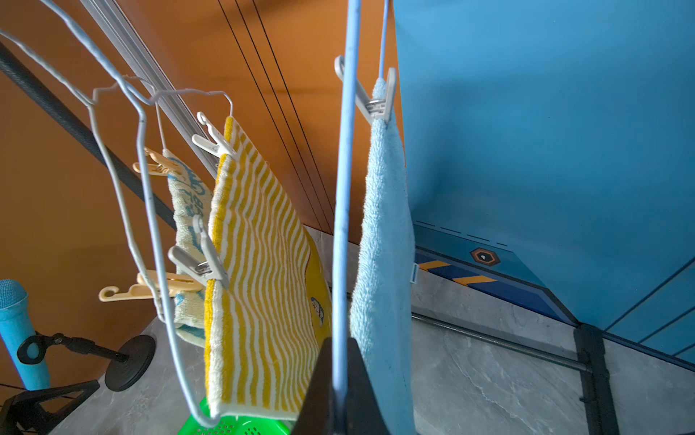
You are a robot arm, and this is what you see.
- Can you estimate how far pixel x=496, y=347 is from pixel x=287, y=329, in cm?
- approx. 38.0 centimetres
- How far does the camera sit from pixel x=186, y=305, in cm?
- approx. 24.2 centimetres
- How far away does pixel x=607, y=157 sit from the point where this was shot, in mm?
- approx. 249 millimetres
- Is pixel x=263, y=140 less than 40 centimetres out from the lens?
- no
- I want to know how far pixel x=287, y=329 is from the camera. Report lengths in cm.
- approx. 31.0 centimetres
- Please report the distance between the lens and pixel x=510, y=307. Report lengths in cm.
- approx. 47.1 centimetres
